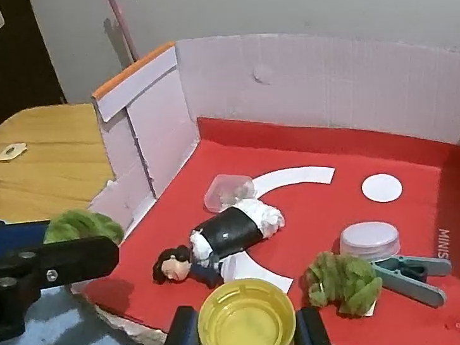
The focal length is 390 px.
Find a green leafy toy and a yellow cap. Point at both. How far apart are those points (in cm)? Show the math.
Green leafy toy: pixel (347, 282), depth ≈ 21.3 cm
Yellow cap: pixel (248, 319), depth ≈ 11.9 cm
Offset across the image ≈ 5.7 cm
Depth offset = 21.3 − 11.9 = 9.4 cm
Total distance = √(offset across the image² + depth offset²) = √(5.7² + 9.4²) = 11.0 cm
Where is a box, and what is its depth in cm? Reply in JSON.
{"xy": [200, 96], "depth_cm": 34.2}
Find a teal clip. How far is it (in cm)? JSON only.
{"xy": [404, 273], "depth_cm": 21.9}
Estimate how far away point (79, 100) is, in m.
1.661
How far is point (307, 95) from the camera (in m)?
0.306
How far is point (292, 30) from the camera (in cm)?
115.7
